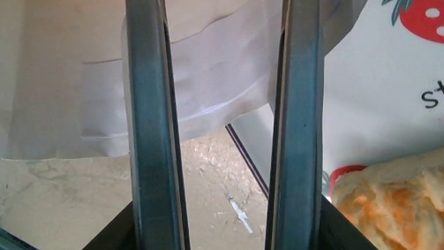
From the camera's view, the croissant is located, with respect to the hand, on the right.
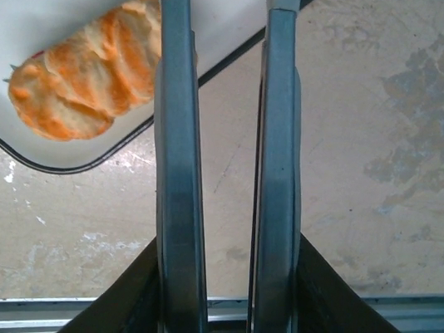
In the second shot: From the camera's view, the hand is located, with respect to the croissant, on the right.
